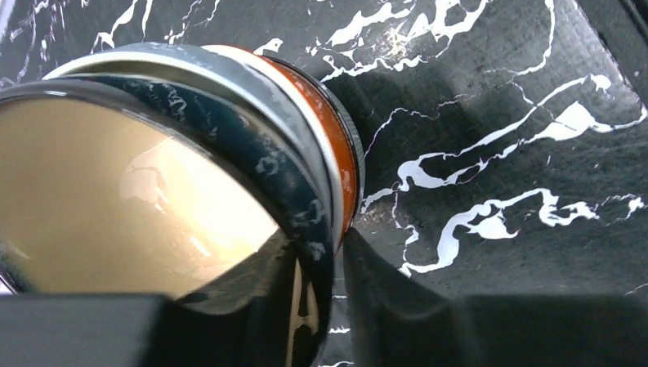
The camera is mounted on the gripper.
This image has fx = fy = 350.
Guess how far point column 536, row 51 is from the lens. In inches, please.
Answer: Somewhere near 6.3 inches.
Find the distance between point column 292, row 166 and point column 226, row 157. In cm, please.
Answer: That's roughly 2.0 centimeters.
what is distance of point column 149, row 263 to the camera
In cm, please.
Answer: Maybe 15.5 centimeters.
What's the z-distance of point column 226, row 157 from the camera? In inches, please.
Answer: About 3.5 inches from the camera.
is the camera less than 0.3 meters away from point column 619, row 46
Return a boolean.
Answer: True
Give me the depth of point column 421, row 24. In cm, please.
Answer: It's 17.9 centimeters away.
